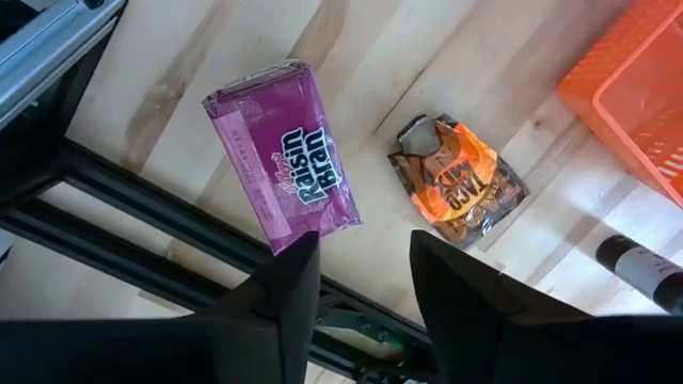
[request] Tell me the along-axis distance from the gripper's tips to the purple Raisin Bran box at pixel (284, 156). I need it in millimetres.
[reply] 32
[request] Going by the picture from the wrist, should the gripper shift up or shift down to point at the purple Raisin Bran box?
[reply] up
[request] Compute the lateral displacement of the orange packet from the center of the fingertips. I need it in millimetres.
[reply] 85 to the right
[request] In this picture, the purple Raisin Bran box is left of the gripper or right?
[reply] left
